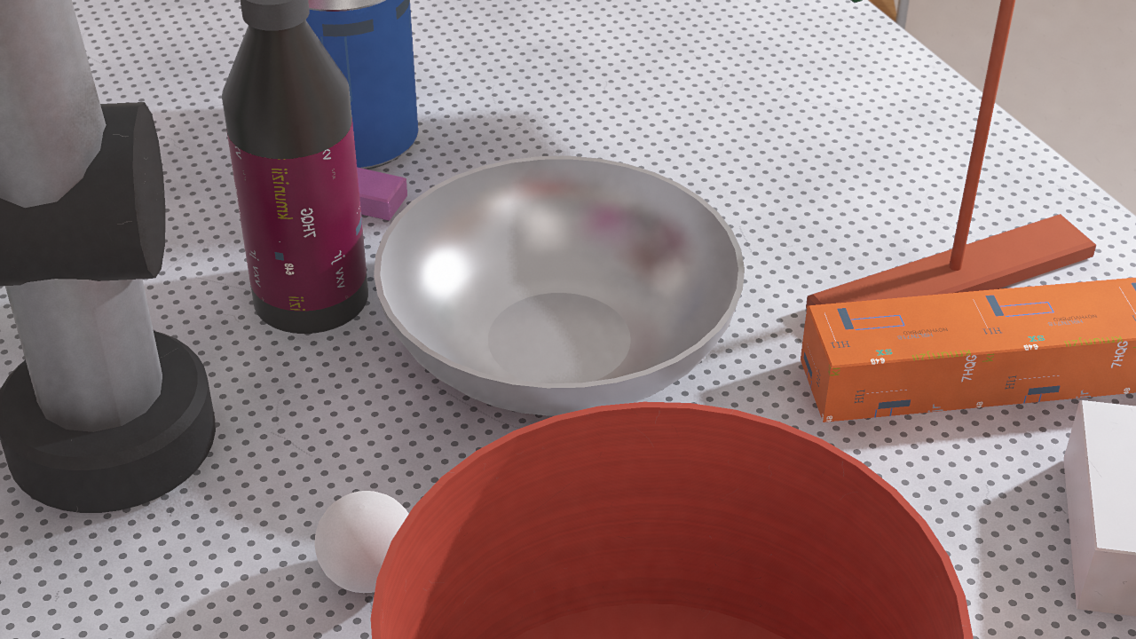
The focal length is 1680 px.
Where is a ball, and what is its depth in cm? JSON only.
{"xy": [358, 538], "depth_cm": 68.6}
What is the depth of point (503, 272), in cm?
86.4
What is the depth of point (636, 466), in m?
0.65
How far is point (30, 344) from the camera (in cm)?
71.2
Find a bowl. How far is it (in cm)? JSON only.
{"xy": [559, 282], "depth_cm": 86.5}
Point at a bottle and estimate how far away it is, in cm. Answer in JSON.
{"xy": [295, 172], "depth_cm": 77.7}
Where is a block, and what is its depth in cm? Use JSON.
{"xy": [381, 193], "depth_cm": 90.7}
